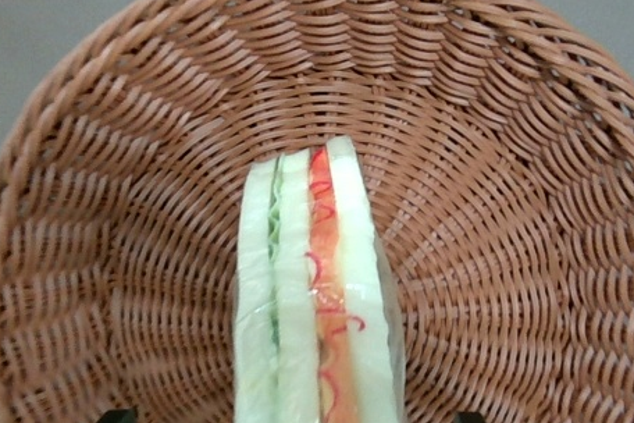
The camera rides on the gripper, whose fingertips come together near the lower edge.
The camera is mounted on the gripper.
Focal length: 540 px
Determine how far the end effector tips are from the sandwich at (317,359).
About 20 millimetres.
